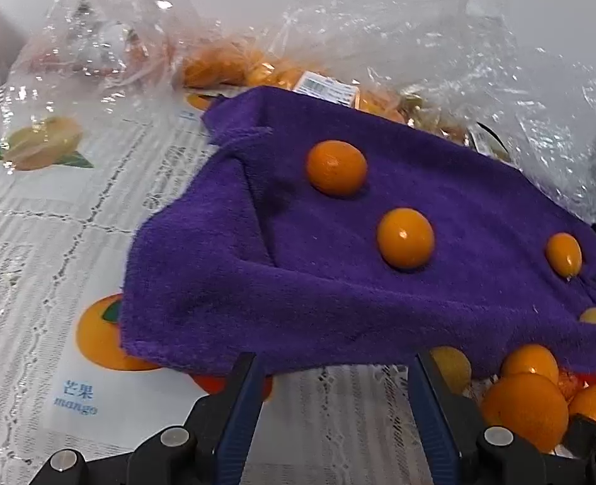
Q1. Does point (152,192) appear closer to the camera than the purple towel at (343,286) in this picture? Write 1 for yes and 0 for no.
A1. 0

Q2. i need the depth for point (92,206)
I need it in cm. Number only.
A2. 19.2

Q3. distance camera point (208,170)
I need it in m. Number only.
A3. 0.184

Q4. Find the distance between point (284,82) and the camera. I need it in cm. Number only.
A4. 36.6

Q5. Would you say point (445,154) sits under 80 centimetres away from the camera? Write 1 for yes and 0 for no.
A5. 1

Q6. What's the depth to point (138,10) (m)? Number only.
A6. 0.260

